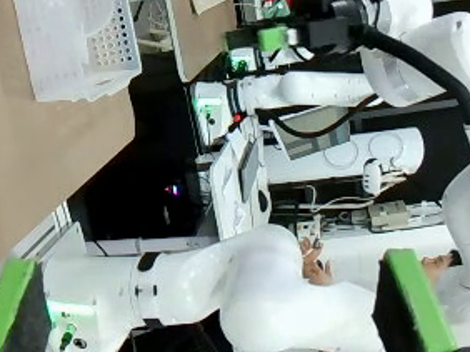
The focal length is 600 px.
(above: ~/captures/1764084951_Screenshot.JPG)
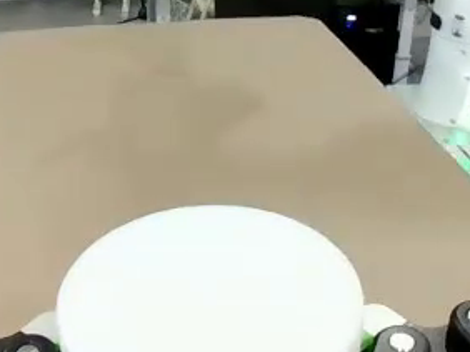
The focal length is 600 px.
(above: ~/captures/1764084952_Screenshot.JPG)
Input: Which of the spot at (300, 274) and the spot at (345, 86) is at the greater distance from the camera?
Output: spot at (345, 86)
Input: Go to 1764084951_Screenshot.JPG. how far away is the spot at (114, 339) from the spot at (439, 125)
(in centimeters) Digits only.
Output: 420.0
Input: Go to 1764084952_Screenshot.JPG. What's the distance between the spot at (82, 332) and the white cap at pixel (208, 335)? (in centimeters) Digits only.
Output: 2.0
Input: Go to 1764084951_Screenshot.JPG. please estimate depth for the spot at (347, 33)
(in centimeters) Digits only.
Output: 70.1
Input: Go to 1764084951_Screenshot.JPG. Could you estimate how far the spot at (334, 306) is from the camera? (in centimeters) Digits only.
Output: 80.9
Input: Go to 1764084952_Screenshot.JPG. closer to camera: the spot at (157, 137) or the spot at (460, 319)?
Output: spot at (460, 319)
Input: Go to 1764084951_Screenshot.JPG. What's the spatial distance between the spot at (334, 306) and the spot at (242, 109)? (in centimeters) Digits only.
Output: 125.0
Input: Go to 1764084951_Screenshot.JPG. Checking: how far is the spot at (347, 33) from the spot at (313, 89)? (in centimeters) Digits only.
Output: 119.9
